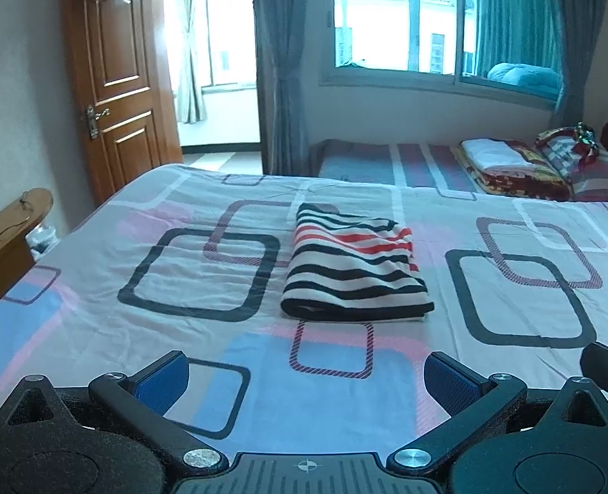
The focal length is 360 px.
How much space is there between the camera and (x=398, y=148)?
2134 mm

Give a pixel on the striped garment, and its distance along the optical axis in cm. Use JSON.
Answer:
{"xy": [352, 265], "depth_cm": 55.0}

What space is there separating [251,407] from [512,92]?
2.478 meters

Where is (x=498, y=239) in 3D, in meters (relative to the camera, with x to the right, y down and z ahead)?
(0.412, -0.022, 0.690)

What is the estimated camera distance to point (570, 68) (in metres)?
1.694

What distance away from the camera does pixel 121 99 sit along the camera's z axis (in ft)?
6.127

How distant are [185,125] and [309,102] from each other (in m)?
2.142

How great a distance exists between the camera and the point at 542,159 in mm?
1700

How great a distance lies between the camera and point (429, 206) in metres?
0.817

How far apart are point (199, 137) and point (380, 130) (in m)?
2.332

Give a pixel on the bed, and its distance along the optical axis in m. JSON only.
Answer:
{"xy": [523, 315], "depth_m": 0.497}

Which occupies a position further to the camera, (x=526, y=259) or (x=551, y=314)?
(x=526, y=259)

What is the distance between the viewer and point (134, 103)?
1994mm

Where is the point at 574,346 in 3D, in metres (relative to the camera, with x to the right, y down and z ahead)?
(0.421, 0.147, 0.429)

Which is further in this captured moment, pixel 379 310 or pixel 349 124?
pixel 349 124

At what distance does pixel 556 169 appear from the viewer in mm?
1641

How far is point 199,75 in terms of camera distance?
140.99 inches

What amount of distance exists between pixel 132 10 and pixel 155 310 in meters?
2.199

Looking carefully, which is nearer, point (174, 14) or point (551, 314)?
point (551, 314)
